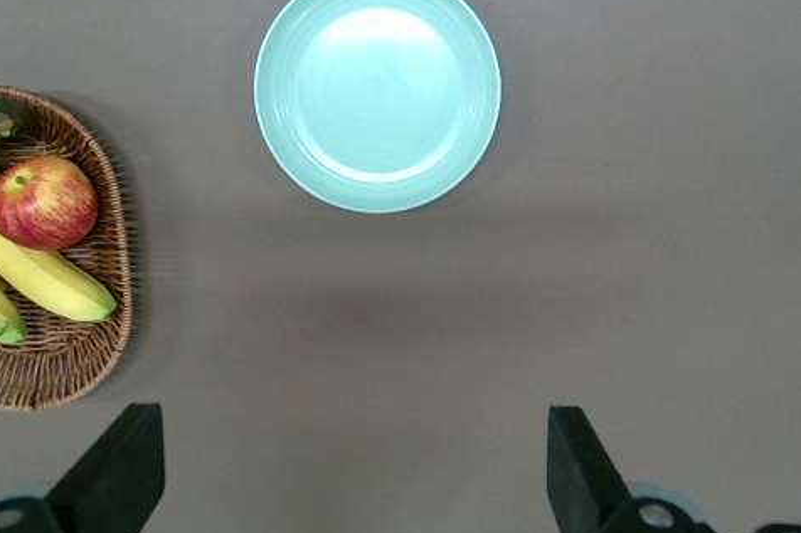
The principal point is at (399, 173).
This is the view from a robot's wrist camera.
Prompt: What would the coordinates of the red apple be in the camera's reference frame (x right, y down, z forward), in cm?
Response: (-27.2, 2.1, 49.3)

